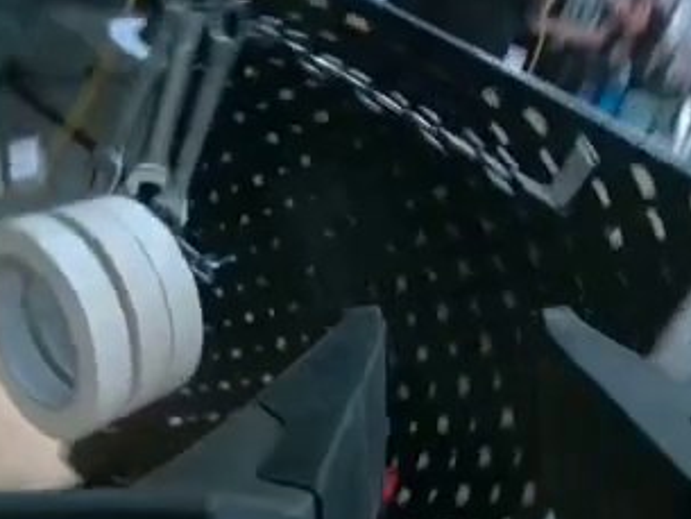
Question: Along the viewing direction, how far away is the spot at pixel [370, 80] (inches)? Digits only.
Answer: 13.5

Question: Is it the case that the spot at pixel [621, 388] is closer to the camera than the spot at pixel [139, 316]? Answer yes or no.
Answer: yes

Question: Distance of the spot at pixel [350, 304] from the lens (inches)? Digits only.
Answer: 15.0

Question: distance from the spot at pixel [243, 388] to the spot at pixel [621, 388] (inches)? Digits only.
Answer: 15.1

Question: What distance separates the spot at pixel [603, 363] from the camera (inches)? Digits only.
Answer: 3.2

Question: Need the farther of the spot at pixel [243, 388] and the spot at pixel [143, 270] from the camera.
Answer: spot at pixel [243, 388]

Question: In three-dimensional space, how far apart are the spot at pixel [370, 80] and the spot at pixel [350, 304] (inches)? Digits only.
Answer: 4.5

